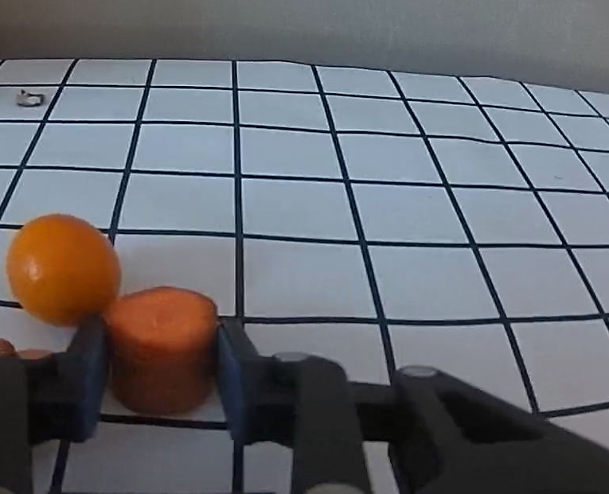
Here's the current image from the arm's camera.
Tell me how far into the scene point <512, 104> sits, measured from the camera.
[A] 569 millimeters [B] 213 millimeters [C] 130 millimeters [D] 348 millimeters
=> [D] 348 millimeters
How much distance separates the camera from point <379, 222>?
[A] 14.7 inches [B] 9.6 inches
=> [B] 9.6 inches
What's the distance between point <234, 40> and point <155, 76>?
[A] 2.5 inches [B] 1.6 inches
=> [A] 2.5 inches
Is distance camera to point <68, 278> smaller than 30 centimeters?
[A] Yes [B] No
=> [A] Yes
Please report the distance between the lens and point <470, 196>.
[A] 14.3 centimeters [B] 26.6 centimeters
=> [B] 26.6 centimeters
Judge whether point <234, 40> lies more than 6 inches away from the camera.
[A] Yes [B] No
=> [A] Yes
